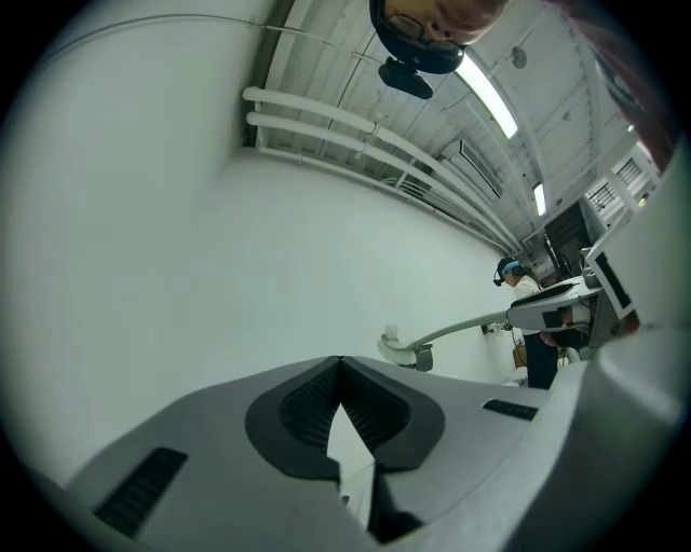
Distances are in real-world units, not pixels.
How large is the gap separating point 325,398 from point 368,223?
114.7 cm

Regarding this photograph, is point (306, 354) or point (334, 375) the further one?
point (306, 354)

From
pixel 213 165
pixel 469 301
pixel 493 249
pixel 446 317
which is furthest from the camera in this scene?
pixel 493 249

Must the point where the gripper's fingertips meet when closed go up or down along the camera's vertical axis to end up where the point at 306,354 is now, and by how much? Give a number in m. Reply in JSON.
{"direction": "down", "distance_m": 0.254}

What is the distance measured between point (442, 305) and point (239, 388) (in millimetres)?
1251

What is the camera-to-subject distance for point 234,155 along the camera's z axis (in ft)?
3.06

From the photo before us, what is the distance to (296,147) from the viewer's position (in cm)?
127.3

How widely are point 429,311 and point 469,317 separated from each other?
535 mm

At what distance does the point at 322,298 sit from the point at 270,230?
0.44 m

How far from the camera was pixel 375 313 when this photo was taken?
2.633 feet

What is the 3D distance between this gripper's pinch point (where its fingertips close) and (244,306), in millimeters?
619

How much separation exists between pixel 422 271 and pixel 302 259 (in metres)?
0.86

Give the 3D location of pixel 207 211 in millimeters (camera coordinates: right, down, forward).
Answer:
(-715, -336, 675)

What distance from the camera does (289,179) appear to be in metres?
1.02

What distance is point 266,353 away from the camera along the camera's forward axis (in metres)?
0.54

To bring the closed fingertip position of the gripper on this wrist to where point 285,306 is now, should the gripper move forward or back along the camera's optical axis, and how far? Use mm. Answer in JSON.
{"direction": "forward", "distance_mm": 535}

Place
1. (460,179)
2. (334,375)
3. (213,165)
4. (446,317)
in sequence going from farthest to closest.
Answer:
(460,179) → (446,317) → (213,165) → (334,375)

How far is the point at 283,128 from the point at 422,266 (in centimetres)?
140.9

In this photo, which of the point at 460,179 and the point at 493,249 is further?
the point at 493,249

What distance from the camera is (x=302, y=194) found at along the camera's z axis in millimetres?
999

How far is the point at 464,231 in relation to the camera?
210.8 cm

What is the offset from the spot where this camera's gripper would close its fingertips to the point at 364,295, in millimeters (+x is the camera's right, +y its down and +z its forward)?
(95, 52, 716)

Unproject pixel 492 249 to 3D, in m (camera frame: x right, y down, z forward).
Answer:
(2.957, -0.519, 2.562)

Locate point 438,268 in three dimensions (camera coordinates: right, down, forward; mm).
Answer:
(790, -55, 1250)

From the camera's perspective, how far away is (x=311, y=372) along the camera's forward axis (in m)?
0.08

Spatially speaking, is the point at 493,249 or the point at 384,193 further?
the point at 493,249

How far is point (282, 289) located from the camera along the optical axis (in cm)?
67.4
